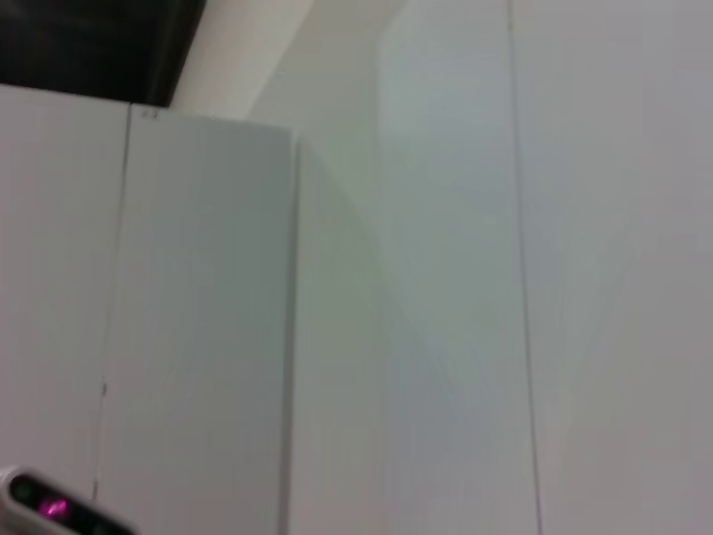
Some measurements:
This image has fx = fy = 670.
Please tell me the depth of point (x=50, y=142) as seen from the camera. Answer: 148.5cm
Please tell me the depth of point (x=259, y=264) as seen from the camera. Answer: 154.4cm
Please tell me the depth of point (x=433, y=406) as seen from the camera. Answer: 92.5cm
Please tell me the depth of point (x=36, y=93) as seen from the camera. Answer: 150.8cm
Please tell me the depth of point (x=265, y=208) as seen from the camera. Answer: 158.3cm
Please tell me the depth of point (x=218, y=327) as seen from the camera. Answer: 148.4cm
